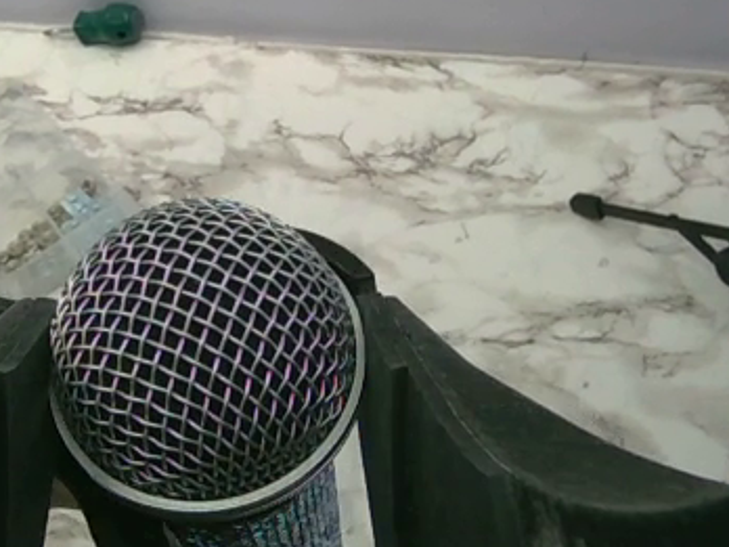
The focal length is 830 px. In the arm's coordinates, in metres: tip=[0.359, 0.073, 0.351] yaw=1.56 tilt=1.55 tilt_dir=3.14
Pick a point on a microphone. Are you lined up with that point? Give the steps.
Microphone: at (206, 330)
Where the gripper would land if it went straight down: (212, 316)
Error right in the picture ≈ 0.005 m
Error up in the picture ≈ -0.018 m
Picture right, in the arm's axes = (cos(yaw), sin(yaw)) = (cos(1.56), sin(1.56)) = (0.011, 1.000)
Picture up, in the arm's axes = (-sin(yaw), cos(yaw)) = (-1.000, 0.011)
Move = error right * picture right + error up * picture up = 0.005 * (0.011, 1.000) + (-0.018) * (-1.000, 0.011) = (0.018, 0.005) m
New position = tip + move = (0.359, 0.073) + (0.018, 0.005) = (0.377, 0.078) m
Distance to move = sqrt(0.018^2 + 0.005^2) = 0.019 m
Lined up (within 0.02 m)? 0.019 < 0.02, so yes
